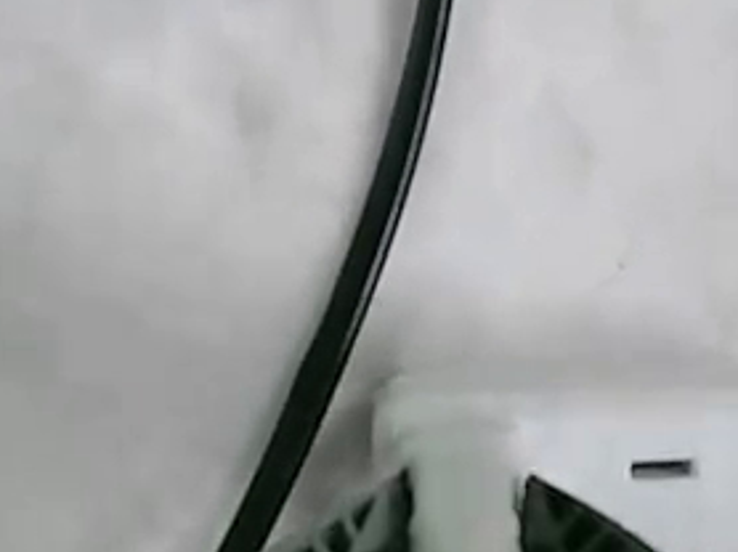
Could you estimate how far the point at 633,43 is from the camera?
13.6 centimetres

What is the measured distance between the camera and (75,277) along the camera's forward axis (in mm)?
142

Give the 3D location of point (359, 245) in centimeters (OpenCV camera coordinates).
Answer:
(-0.1, -0.3, 13.9)

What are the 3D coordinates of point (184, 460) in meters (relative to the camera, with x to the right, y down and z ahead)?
(-0.022, 0.022, 0.146)

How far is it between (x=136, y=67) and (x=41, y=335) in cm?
3.3

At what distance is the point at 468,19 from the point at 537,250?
28 millimetres

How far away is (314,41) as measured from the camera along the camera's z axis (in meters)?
0.135

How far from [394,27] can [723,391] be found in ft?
0.189

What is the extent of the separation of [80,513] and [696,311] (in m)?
0.078

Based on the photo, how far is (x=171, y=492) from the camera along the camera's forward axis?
147 mm

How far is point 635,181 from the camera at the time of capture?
0.140 meters

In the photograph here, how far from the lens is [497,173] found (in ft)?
0.455

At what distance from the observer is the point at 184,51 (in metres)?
0.135

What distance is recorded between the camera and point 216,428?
0.475ft

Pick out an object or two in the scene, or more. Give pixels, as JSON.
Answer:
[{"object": "white rectangular socket block", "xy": [691, 471]}]
